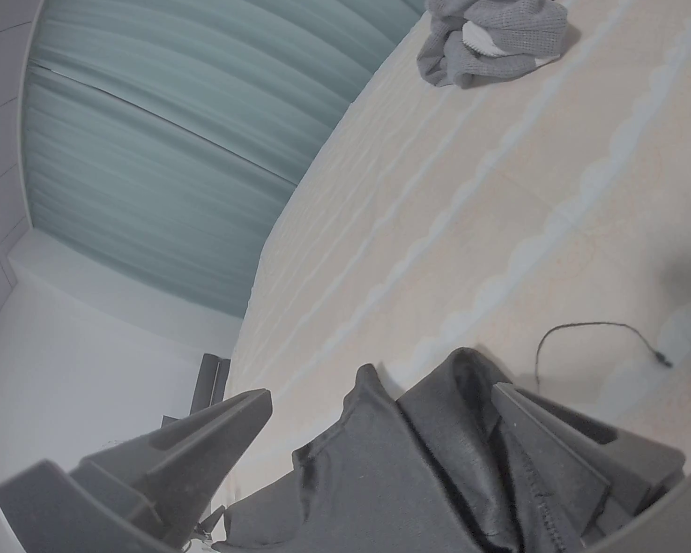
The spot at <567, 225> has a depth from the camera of 8.8 centimeters.
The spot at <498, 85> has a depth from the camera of 15.6 centimeters.
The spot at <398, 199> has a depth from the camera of 24.1 centimeters.
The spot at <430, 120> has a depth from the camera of 24.2 centimeters.
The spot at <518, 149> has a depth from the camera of 12.5 centimeters.
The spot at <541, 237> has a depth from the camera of 9.9 centimeters.
